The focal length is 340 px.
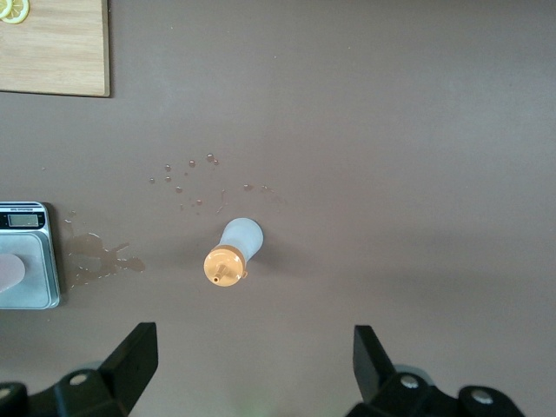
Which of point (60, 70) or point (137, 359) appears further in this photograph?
point (60, 70)

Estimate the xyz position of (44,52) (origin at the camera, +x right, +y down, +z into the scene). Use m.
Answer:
(-0.386, -0.259, 0.547)

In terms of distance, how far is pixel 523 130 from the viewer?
543mm

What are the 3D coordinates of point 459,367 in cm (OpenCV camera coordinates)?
(33.8, 29.7, 62.9)

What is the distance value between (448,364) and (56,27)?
90.3 centimetres

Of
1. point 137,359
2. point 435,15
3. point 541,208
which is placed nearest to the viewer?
point 137,359

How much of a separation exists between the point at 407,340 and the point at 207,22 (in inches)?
25.92

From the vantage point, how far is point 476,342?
0.617m

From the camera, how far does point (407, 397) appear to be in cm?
9.7

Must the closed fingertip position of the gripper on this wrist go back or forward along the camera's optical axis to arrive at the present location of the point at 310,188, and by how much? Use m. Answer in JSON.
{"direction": "forward", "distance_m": 0.416}

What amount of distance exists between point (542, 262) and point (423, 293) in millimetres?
209

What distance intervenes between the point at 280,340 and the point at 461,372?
349mm

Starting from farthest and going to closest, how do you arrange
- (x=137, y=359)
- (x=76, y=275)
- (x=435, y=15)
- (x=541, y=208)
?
(x=76, y=275), (x=541, y=208), (x=435, y=15), (x=137, y=359)

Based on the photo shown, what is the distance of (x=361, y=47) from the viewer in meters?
0.532

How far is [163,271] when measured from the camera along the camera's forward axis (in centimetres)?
62.5

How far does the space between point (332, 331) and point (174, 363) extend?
0.319m

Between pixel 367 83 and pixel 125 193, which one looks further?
pixel 125 193

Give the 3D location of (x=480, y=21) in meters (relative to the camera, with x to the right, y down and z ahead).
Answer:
(0.311, -0.293, 0.516)

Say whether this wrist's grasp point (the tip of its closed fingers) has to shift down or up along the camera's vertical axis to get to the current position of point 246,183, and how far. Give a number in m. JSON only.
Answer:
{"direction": "up", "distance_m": 0.105}

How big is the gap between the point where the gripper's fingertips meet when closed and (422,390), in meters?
0.083

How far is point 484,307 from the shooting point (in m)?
0.604

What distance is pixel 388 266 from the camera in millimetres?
599

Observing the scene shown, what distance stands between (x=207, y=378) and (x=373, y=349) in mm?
635

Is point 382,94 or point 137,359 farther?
point 382,94

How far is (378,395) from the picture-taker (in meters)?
0.100

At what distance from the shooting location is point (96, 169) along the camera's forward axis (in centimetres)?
59.5

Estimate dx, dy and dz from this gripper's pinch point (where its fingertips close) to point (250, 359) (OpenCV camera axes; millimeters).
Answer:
(-46, 230, 487)
